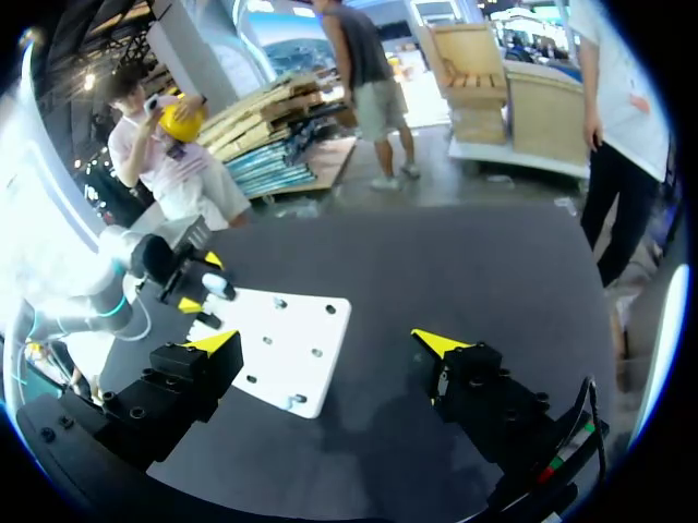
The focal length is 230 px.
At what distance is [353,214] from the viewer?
422 millimetres

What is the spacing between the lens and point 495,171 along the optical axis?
1290 millimetres

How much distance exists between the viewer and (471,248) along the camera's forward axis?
275 millimetres

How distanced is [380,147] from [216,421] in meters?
1.605

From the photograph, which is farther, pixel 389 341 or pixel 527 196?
pixel 527 196

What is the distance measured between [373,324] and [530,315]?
194 millimetres

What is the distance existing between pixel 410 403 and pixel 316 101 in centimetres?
259.5

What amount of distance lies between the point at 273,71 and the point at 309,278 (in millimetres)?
3519

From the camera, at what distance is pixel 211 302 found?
0.402 metres

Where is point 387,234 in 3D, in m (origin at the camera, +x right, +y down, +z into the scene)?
(0.081, -0.031, 0.356)

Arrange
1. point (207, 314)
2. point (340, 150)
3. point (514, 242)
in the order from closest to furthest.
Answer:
point (514, 242) → point (207, 314) → point (340, 150)

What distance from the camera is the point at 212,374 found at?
0.221 ft

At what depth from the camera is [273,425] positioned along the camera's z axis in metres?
0.217

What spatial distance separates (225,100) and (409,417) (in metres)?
3.479

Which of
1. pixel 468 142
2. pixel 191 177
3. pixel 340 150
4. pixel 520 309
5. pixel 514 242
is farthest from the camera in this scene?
pixel 340 150

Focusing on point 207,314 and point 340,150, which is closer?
point 207,314

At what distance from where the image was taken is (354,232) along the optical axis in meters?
0.388

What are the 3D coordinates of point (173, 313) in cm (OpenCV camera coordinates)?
(-38.0, 13.9, 43.4)

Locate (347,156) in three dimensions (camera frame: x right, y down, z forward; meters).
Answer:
(0.117, -0.995, 2.197)

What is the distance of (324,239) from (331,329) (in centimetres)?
17.7

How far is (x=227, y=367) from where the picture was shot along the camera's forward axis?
81 millimetres

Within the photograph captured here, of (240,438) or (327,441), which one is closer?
(327,441)

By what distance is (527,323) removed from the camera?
182 millimetres
